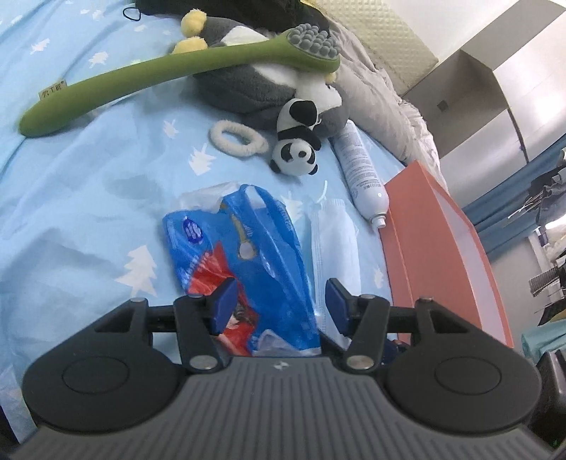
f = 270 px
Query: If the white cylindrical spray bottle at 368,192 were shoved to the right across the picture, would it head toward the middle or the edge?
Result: the edge
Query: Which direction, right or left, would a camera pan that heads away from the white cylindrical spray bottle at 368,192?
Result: left
